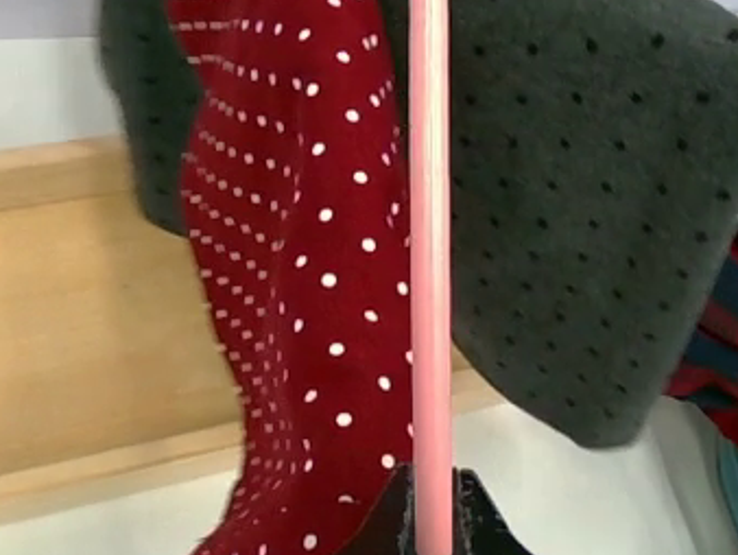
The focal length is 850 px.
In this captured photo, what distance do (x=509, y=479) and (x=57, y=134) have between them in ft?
1.382

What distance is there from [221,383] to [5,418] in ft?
0.450

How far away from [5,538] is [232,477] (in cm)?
14.1

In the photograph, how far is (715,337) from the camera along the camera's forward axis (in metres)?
0.515

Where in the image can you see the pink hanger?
[431, 173]

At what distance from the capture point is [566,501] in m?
0.580

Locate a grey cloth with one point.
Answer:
(608,173)

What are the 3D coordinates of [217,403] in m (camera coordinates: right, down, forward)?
(-0.102, 0.086, 0.583)

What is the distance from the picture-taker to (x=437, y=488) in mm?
116

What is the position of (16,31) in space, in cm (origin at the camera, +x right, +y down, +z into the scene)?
(-26.8, -18.5, 70.4)

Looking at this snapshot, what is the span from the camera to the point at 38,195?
0.629m

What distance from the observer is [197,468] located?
54.9 centimetres

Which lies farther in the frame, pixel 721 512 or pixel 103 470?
pixel 721 512

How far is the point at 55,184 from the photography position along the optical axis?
62.5 cm

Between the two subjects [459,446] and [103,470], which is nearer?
[103,470]

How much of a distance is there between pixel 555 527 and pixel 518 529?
0.027 m

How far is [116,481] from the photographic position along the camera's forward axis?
0.529m

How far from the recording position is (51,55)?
708mm
